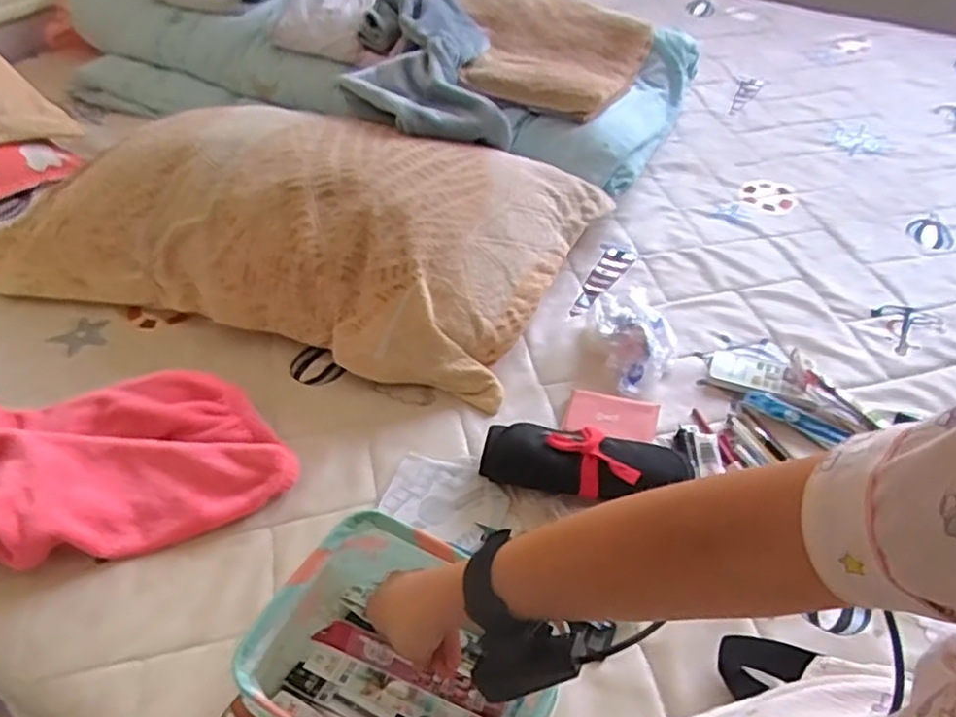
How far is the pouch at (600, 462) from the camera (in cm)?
68.8
